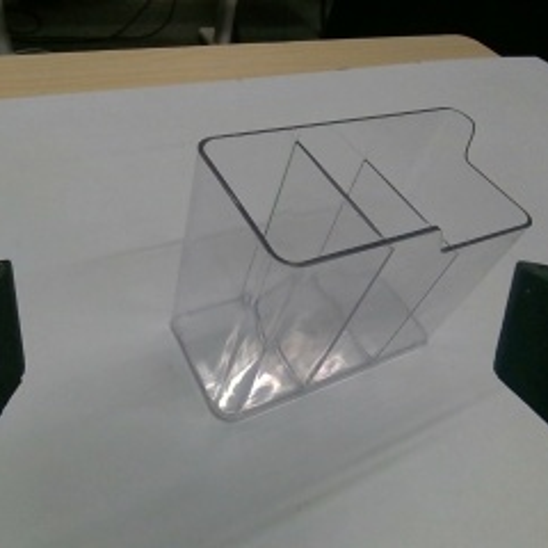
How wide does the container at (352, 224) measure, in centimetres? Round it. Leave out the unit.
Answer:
14
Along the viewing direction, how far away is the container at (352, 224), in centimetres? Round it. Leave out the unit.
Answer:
17
